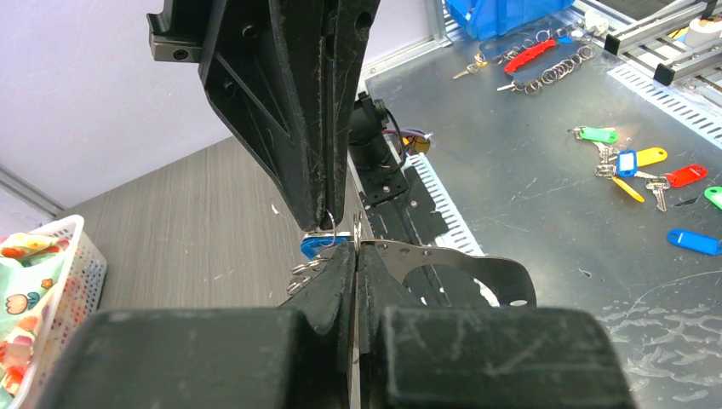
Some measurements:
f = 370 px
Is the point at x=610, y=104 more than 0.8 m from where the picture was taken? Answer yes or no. No
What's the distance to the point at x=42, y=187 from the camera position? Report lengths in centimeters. 85.3 cm from the camera.
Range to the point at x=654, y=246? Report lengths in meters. Depth: 0.427 m.
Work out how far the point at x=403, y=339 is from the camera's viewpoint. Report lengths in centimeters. Looks like 3.3 cm.
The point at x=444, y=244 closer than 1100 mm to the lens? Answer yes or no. Yes
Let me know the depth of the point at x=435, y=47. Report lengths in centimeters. Looks like 81.5 cm.
